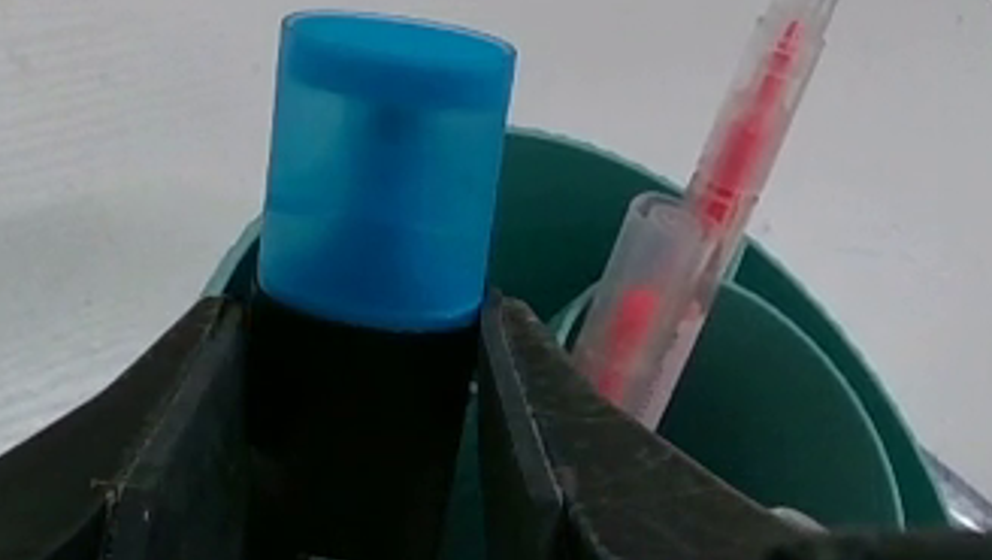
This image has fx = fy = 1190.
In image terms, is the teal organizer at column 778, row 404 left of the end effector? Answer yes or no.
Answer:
No.
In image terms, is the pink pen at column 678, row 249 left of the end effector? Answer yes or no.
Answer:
No.
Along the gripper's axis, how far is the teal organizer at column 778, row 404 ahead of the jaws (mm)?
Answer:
Approx. 9 mm.
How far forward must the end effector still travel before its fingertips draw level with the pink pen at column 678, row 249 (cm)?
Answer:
Roughly 1.4 cm.
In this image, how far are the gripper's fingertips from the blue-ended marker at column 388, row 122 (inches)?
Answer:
Distance is 1.4 in.
